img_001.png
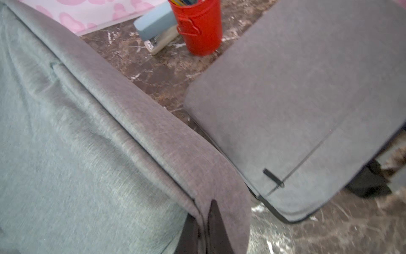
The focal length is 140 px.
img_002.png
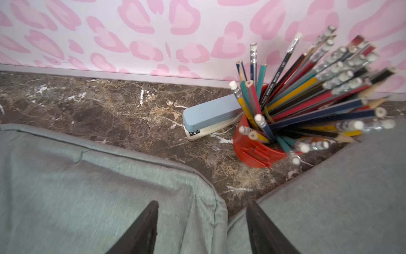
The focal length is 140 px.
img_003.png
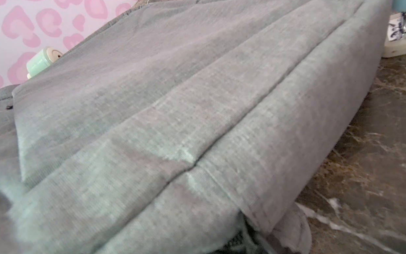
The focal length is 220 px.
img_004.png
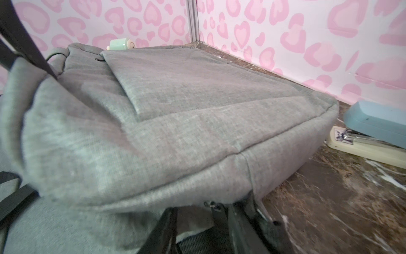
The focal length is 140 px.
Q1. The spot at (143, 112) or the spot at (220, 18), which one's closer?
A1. Going with the spot at (143, 112).

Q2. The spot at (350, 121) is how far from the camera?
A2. Around 19.6 cm.

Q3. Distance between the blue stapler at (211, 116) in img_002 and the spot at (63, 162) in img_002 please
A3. The distance is about 23.7 cm.

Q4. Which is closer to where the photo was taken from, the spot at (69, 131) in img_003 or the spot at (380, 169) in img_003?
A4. the spot at (69, 131) in img_003

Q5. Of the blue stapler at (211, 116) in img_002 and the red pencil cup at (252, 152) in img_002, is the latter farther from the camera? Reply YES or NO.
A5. NO

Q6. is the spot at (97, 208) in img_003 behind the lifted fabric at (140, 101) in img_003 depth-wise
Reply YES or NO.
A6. NO

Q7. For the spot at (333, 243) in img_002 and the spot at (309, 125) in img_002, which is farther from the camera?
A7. The spot at (333, 243) in img_002 lies farther out.

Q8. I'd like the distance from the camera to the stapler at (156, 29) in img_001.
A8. It's about 32.1 cm away.

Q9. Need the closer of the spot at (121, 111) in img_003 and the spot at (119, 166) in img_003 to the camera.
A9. The spot at (119, 166) in img_003 is nearer the lens.

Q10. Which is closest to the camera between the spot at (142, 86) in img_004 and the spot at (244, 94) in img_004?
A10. The spot at (142, 86) in img_004, by the look of it.

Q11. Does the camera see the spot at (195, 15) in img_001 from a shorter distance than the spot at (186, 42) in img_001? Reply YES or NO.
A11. YES

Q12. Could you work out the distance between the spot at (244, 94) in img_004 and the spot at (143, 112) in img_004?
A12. About 9.0 cm.

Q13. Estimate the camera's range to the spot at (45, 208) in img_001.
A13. I'd estimate 11.5 cm.

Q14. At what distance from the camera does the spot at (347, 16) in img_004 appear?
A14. About 26.9 cm.

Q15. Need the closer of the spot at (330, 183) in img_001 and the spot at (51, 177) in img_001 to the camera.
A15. Looks like the spot at (51, 177) in img_001.

